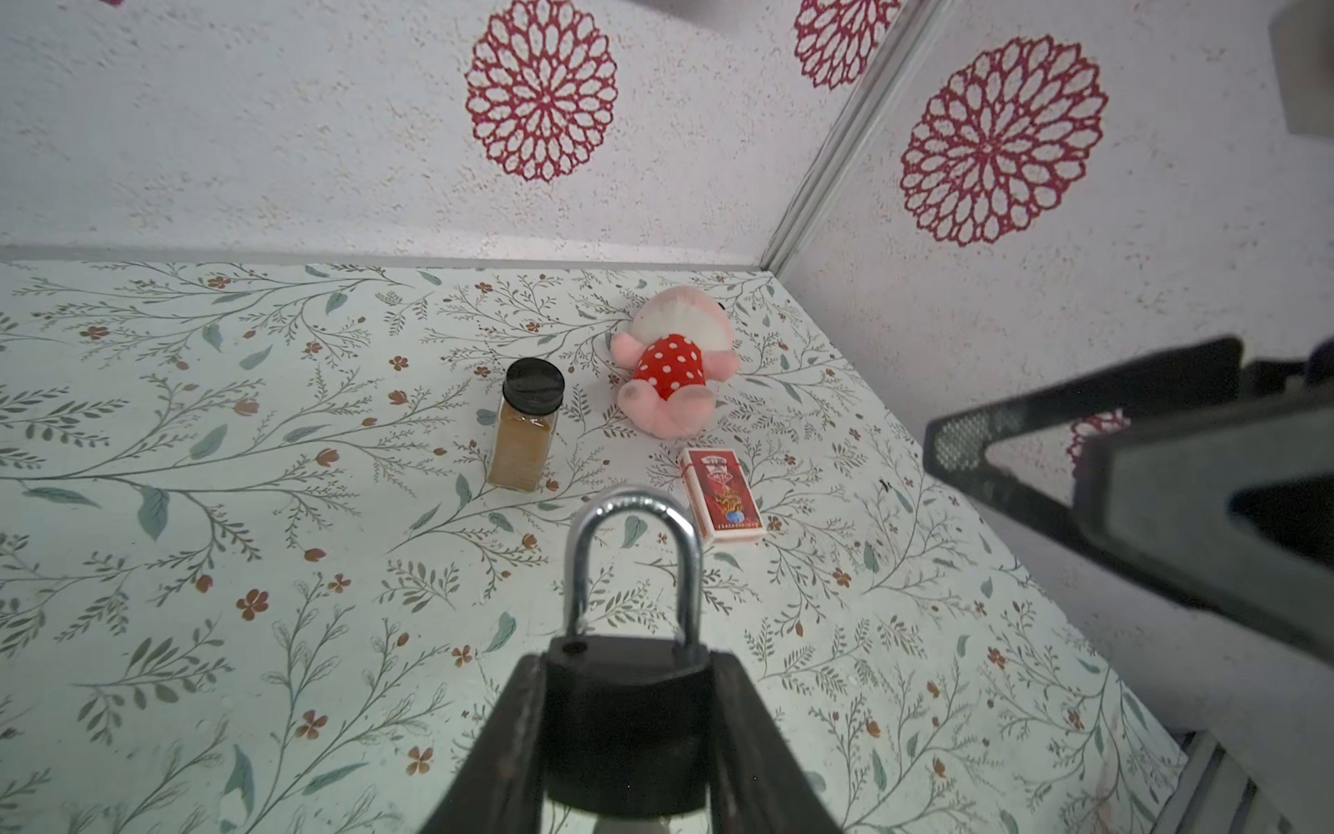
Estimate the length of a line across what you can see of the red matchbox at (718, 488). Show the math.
Actual size ≈ 8.6 cm
Edge pixels: (705, 449), (736, 539)
Size in the image = √((736 - 705)² + (539 - 449)²) = 95 px
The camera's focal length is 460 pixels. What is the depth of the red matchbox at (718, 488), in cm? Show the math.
Depth = focal length × actual size / size in the image = 460 × 8.6 / 95 = 41.6 cm
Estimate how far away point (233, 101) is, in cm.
40.4
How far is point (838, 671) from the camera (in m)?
0.38
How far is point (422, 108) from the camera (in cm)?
46.9
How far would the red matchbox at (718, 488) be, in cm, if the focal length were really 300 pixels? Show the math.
Depth = focal length × actual size / size in the image = 300 × 8.6 / 95 = 27.2 cm
